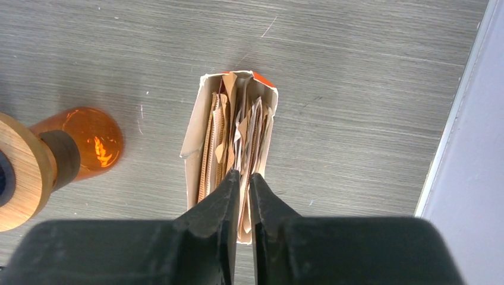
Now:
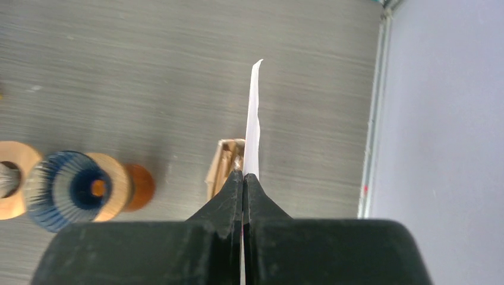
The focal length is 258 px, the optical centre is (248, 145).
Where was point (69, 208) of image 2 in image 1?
out of view
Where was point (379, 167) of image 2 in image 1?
[479, 105]
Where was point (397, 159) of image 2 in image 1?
out of view
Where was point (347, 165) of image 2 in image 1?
[423, 101]
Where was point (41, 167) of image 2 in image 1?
out of view
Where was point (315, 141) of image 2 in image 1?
[375, 60]
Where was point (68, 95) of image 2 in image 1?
out of view
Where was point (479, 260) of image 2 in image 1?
out of view
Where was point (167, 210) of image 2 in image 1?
[147, 171]
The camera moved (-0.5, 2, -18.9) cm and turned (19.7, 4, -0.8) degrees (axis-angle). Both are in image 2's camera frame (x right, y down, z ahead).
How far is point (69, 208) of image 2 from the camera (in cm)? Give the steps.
In image 1: out of view, so can't triangulate
Depth ≈ 33.6 cm
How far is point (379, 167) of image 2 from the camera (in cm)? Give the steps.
In image 1: (479, 105)
Lens distortion: small
Without the rotation = (479, 105) rotated by (-19.7, -4, 0.8) degrees = (450, 197)
Parallax in x = 450 - 379 = 71 px
Pixels from centre = 450 - 248 = 202 px
Depth = (focal length × move right - pixels from centre × move ahead) / parallax = (258 × (-0.5) - 202 × (-18.9)) / 71 = (-129 - (-3817.8)) / 71 = 3688.8 / 71 = 52.0 cm
